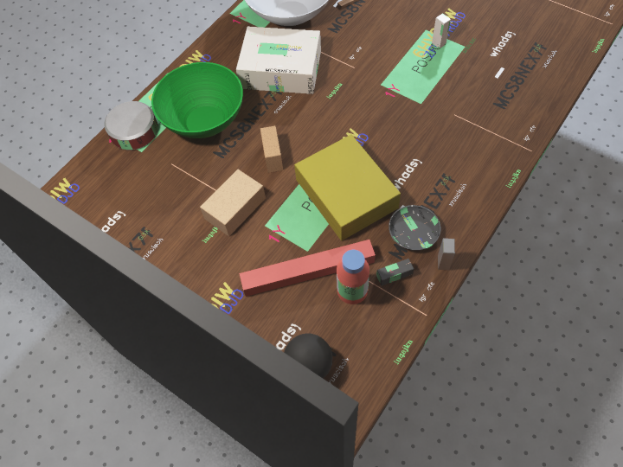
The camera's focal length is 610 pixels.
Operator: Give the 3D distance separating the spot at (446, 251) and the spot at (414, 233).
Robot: about 8.7 centimetres
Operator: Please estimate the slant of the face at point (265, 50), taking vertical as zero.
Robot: about 90°
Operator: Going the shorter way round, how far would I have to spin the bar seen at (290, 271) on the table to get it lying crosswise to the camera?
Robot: about 15°
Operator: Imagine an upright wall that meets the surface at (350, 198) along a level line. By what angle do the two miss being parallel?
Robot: about 90°
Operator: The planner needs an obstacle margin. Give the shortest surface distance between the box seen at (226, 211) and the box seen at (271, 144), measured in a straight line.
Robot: about 4.0 centimetres
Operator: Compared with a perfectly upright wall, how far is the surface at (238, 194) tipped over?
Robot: about 90°
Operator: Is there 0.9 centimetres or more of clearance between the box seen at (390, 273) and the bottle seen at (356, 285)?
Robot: yes
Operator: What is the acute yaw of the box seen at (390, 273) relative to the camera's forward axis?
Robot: about 75°
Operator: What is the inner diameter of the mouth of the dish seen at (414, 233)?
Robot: about 7.5 centimetres
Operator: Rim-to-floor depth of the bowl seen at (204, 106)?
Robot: about 6.4 centimetres
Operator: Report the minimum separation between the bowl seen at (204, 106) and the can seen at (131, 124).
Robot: about 1.8 centimetres
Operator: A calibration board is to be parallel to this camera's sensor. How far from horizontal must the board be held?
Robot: about 29°
